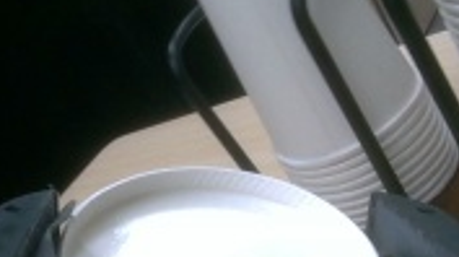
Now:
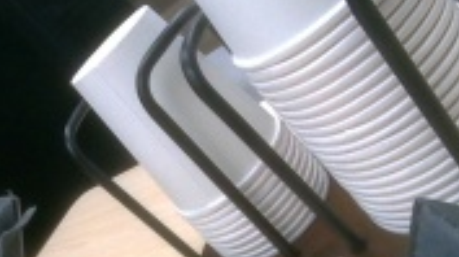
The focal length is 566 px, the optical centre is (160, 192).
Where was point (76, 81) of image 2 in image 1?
out of view
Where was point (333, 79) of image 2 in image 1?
out of view
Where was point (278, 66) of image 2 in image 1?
out of view
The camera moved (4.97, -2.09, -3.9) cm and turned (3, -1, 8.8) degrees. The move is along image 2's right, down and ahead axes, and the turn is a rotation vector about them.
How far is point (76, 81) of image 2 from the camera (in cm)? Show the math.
In image 1: out of view, so can't triangulate
Estimated depth ≈ 27.4 cm
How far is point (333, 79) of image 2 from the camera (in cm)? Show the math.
In image 1: out of view, so can't triangulate
Estimated depth ≈ 19.0 cm
